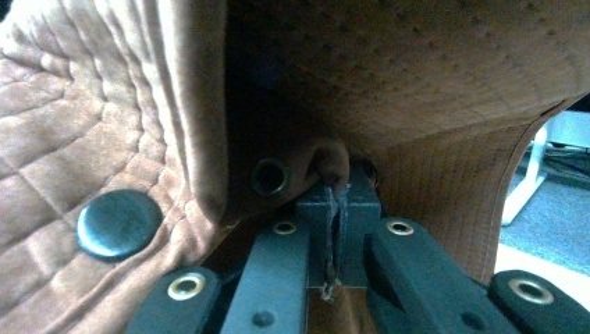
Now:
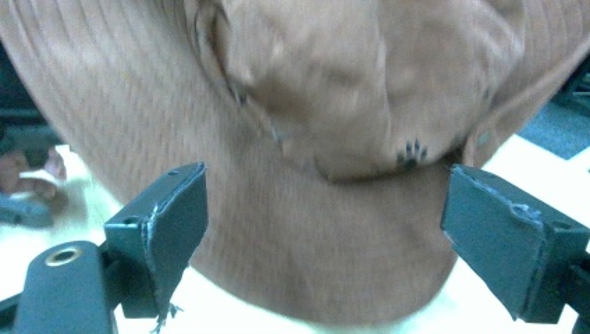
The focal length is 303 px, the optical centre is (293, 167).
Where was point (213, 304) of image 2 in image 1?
out of view
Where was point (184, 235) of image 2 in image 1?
on the gripper
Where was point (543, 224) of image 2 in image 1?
on the gripper
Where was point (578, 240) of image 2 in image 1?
on the gripper
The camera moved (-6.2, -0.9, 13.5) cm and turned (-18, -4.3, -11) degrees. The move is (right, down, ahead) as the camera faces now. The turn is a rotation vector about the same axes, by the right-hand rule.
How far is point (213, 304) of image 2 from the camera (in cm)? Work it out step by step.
Match in image 1: out of view, so can't triangulate
Depth ≈ 26.2 cm
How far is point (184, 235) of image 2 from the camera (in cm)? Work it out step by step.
Match in image 1: it moves with the camera, so can't triangulate
Depth ≈ 8.2 cm
